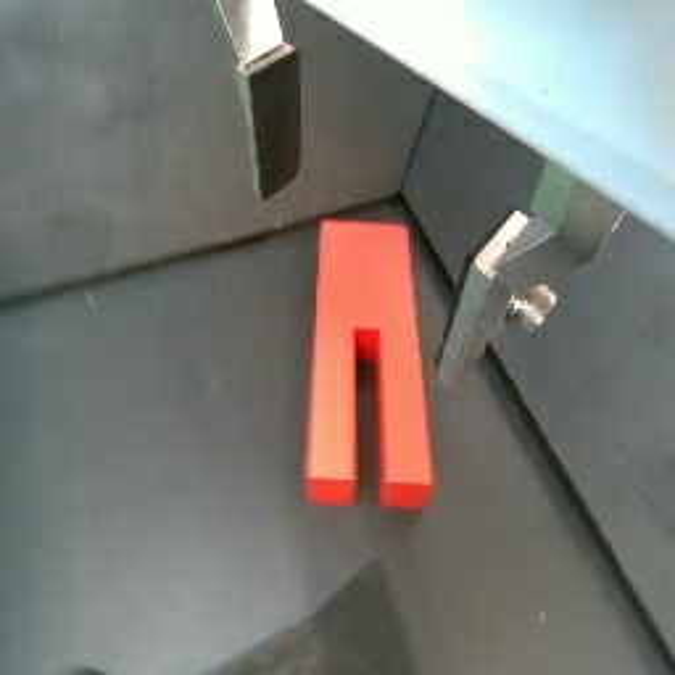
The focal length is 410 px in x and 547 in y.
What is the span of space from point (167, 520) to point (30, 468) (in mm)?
83

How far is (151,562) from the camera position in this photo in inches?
8.08

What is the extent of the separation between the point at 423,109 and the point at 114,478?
30.1 centimetres

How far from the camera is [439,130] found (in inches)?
13.01

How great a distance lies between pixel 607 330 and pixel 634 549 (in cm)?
8.5

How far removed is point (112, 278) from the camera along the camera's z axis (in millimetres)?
297

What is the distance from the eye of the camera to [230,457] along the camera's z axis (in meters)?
0.23

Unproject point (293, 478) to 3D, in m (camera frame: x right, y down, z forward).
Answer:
(-0.020, 0.058, 0.230)

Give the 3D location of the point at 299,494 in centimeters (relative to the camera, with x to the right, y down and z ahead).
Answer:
(-1.7, 6.3, 22.5)

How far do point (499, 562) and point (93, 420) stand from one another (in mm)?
235

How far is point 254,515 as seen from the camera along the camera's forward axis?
0.22 metres

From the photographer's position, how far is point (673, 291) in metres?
0.21

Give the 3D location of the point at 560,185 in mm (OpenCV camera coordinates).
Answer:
(53, -27, 94)

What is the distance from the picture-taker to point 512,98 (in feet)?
0.22

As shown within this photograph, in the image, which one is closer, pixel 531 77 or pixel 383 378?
pixel 531 77

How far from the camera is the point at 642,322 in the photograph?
21.7 cm

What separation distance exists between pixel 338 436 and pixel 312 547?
0.146 ft

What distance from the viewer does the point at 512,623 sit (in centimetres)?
19.8

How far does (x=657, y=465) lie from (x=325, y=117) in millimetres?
267

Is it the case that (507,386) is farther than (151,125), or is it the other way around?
(151,125)

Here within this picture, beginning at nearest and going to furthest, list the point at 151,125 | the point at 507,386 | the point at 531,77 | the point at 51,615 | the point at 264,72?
the point at 531,77 → the point at 264,72 → the point at 51,615 → the point at 507,386 → the point at 151,125

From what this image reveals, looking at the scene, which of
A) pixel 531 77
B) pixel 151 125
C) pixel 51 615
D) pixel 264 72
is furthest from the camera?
pixel 151 125

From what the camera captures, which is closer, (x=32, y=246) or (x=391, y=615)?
(x=391, y=615)
